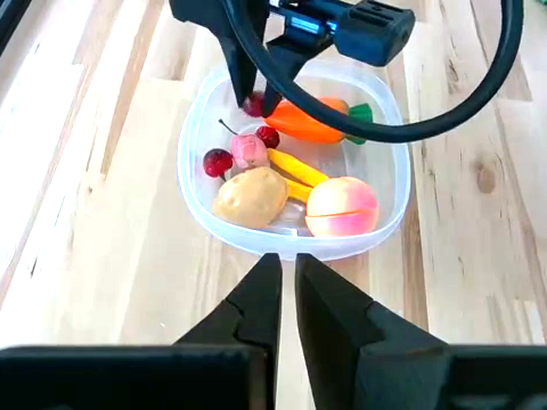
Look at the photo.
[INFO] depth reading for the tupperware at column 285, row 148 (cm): 33.7
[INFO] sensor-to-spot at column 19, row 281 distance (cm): 26.5
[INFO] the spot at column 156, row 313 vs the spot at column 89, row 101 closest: spot at column 156, row 313
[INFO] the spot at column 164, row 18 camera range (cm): 40.0
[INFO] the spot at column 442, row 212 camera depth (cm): 32.5
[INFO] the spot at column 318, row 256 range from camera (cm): 29.3
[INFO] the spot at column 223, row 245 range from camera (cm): 29.3
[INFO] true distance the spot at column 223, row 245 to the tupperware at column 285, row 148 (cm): 10.7
